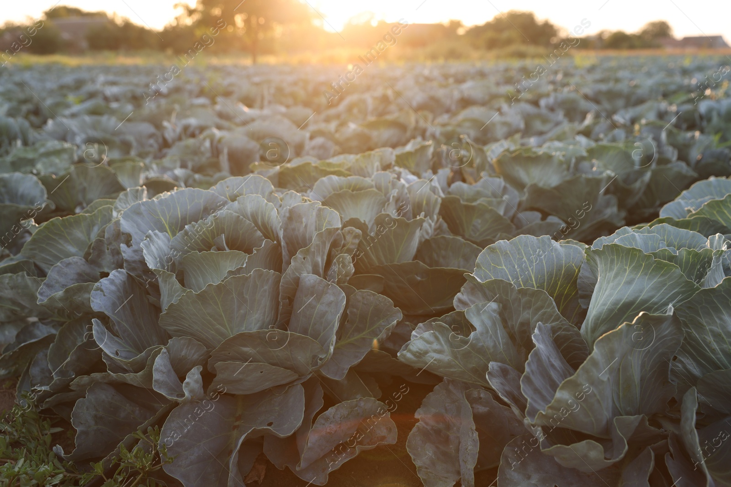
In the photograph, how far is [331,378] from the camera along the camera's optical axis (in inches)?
66.2

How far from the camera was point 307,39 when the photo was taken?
5184 cm

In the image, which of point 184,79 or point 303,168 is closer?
point 303,168

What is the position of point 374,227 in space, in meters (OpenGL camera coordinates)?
(0.04, 0.07, -2.07)

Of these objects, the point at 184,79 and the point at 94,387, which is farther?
the point at 184,79

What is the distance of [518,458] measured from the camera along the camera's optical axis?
4.55 feet

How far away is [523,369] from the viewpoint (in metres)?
1.45

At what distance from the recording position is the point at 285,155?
382 centimetres

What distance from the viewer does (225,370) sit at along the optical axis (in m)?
1.58

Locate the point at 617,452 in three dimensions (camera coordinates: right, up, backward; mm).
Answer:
(652, -540, -1209)

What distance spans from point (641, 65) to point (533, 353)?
1859cm

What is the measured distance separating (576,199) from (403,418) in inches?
68.6

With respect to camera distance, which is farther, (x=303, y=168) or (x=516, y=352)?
(x=303, y=168)

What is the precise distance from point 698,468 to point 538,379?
18.3 inches

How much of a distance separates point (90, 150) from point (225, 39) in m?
52.4

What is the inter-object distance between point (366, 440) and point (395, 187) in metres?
1.09

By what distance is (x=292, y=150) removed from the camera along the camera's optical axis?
12.6 feet

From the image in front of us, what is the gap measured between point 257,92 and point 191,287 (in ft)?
27.3

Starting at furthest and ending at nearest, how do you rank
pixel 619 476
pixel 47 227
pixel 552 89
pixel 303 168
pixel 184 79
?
pixel 184 79 > pixel 552 89 > pixel 303 168 > pixel 47 227 > pixel 619 476

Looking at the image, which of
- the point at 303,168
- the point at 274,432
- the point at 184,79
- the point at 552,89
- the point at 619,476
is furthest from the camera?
the point at 184,79

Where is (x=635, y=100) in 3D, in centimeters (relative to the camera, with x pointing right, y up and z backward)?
(461, 245, -800)

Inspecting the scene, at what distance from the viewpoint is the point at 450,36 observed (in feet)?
165

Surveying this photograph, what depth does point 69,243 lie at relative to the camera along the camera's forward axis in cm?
219
